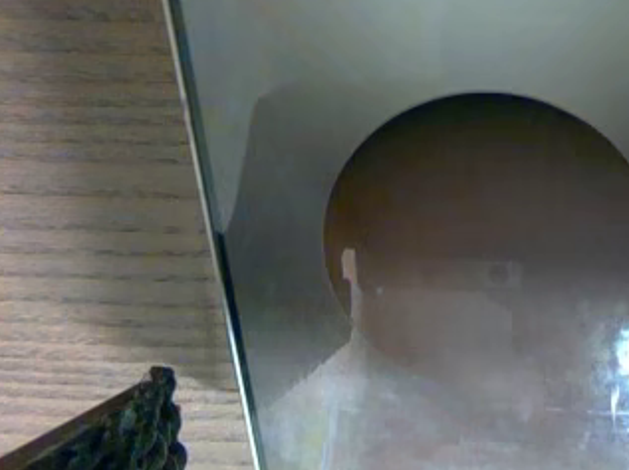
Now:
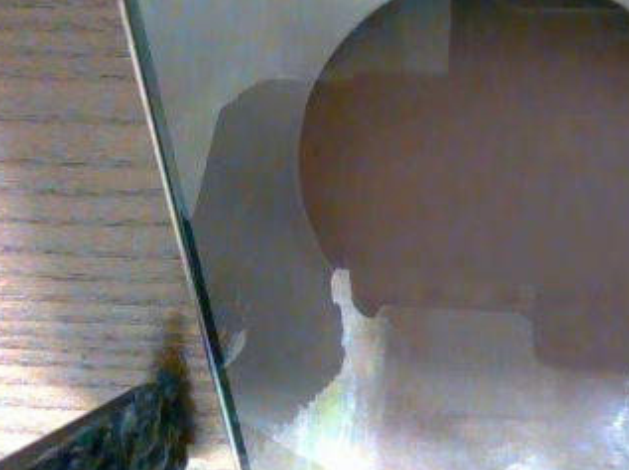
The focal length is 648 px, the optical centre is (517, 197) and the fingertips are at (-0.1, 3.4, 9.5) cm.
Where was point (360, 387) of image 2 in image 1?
[359, 416]
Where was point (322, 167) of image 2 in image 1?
[341, 240]
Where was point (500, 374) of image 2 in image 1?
[484, 401]
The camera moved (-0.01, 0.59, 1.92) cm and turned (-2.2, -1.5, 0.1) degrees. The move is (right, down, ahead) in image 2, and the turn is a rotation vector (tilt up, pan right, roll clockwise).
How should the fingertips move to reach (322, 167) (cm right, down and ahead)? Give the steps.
In image 1: (341, 240)
Lens distortion: small
Corrected for the turn = (341, 240) rotated by (2.2, 1.5, -0.1) degrees = (359, 215)
Parallax in y = 215 - 167 = 48 px
Pixels from centre = 215 - 197 = 18 px
Depth = (focal length * move down - pixels from centre * move ahead) / parallax = (648 * 0.59 - 18 * 1.92) / 48 = (382.32 - 34.56) / 48 = 347.76 / 48 = 7.2 cm
Right of the camera = (x - centre x) * depth / focal length = (322 - 517) * 7.2 / 648 = -2.2 cm
Down from the camera = (y - centre y) * depth / focal length = (167 - 197) * 7.2 / 648 = -0.3 cm
From the fingertips = (right, down, depth) - fingertips = (-2.2, -0.3, 7.2) - (-0.1, 3.4, 9.5) = (-2.1, -3.7, -2.3) cm
If I closed now, would that point be between the fingertips? no
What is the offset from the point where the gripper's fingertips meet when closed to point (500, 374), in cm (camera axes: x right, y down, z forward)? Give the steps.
In image 1: (484, 401)
Lens distortion: small
Corrected for the turn = (484, 401) rotated by (2.2, 1.5, -0.1) degrees = (502, 374)
Parallax in x = 502 - 500 = 2 px, too small to triangulate
Depth by eye ≈ 9.0 cm
Right of the camera = (x - centre x) * depth / focal length = (500 - 517) * 9.0 / 648 = -0.2 cm
Down from the camera = (y - centre y) * depth / focal length = (374 - 197) * 9.0 / 648 = 2.5 cm
From the fingertips = (right, down, depth) - fingertips = (-0.2, 2.5, 9.0) - (-0.1, 3.4, 9.5) = (-0.1, -0.9, -0.5) cm
If I closed now, would that point be between the fingertips? maybe
